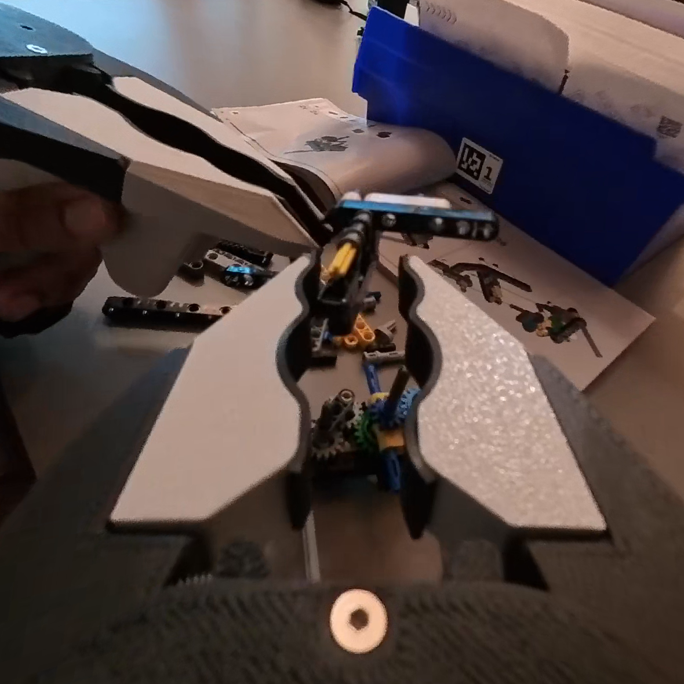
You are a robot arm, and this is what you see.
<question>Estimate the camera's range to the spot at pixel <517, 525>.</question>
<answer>Roughly 6.5 cm.</answer>
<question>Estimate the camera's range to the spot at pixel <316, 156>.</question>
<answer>Roughly 33.4 cm.</answer>
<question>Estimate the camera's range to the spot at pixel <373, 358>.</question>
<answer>Roughly 24.0 cm.</answer>
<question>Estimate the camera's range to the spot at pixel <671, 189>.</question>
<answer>Roughly 24.9 cm.</answer>
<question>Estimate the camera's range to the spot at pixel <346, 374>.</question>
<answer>Roughly 23.9 cm.</answer>
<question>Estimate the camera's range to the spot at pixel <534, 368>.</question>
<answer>Roughly 8.9 cm.</answer>
